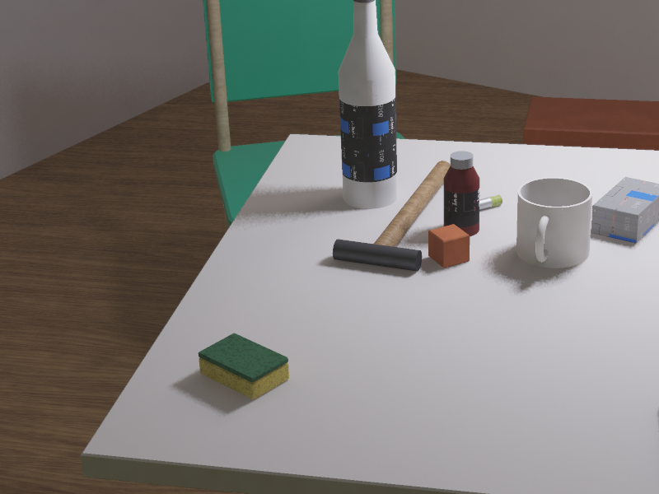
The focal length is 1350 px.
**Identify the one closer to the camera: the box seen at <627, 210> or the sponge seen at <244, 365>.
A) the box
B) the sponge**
B

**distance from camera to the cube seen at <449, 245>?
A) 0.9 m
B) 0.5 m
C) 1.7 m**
C

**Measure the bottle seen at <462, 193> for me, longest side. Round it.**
0.1 m.

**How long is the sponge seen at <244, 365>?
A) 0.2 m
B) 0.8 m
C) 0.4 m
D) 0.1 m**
D

